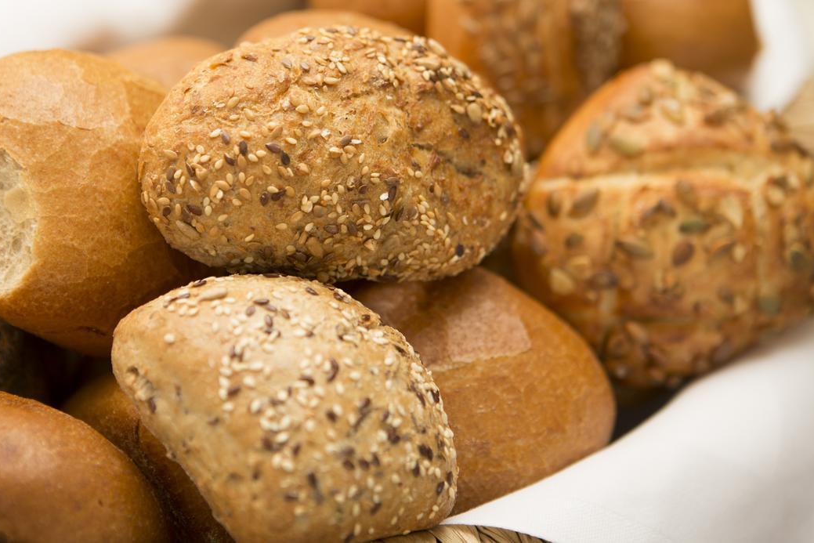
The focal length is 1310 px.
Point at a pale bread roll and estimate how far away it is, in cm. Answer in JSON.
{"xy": [56, 193], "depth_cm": 34.3}
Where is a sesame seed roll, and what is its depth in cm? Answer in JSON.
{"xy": [334, 157], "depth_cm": 33.6}
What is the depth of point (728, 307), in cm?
40.5
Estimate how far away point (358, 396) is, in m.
0.315
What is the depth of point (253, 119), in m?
0.336
